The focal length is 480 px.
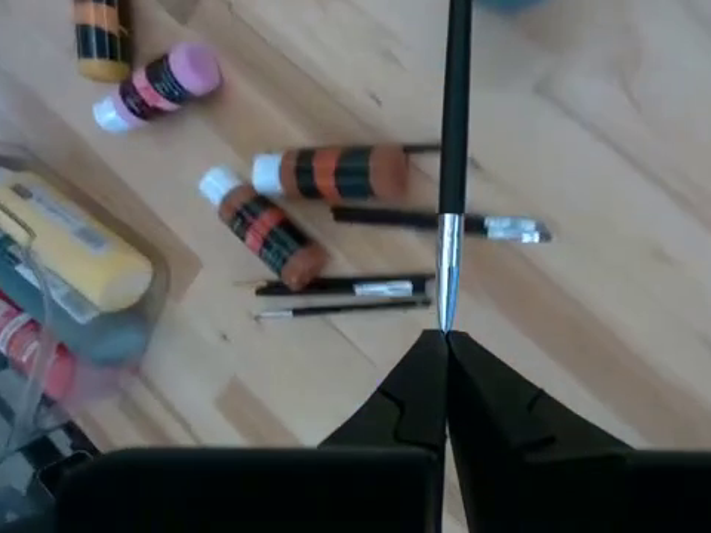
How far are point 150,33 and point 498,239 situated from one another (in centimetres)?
30.6

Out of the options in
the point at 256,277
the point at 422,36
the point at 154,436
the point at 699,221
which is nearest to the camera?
the point at 699,221

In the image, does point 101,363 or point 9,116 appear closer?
point 101,363

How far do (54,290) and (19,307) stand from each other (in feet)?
0.201

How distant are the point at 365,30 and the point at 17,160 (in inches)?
13.27

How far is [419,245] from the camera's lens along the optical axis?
31.0cm

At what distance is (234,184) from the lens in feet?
1.107

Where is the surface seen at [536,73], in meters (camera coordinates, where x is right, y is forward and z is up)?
(0.104, 0.265, 0.110)

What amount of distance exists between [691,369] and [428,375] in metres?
0.247

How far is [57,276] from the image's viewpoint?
391 mm

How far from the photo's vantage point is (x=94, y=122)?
419 mm

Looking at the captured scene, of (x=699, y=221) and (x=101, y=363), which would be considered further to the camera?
(x=101, y=363)

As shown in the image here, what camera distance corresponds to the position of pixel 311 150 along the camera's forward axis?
306mm

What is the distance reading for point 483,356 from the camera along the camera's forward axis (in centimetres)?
8.9

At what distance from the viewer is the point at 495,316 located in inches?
11.60

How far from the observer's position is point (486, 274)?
293 millimetres

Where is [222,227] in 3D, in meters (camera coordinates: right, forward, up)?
(-0.099, 0.376, 0.030)
